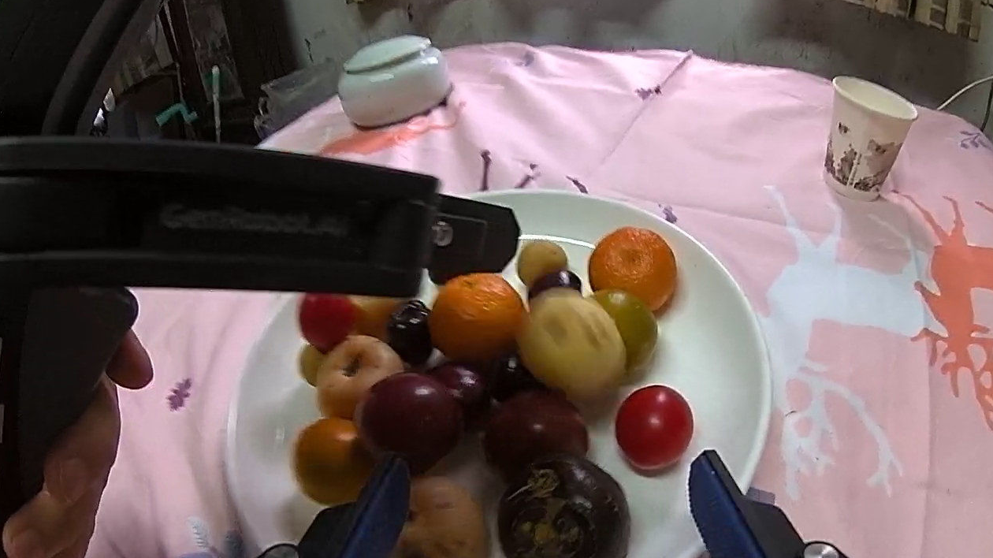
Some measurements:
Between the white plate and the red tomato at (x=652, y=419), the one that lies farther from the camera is the white plate.
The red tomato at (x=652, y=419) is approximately 0.031 m in width.
